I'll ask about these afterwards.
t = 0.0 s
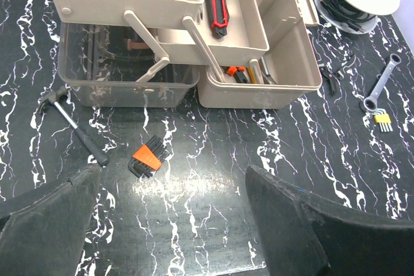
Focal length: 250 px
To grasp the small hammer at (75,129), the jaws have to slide left.
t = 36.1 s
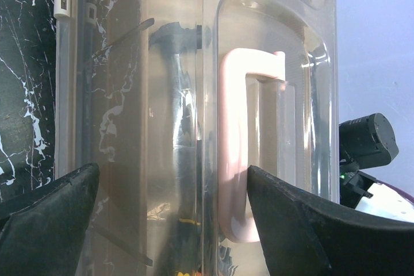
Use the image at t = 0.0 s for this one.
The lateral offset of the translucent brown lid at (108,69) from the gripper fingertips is 131 mm to the left.
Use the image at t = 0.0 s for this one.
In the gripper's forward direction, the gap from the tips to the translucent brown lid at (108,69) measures 347 mm.
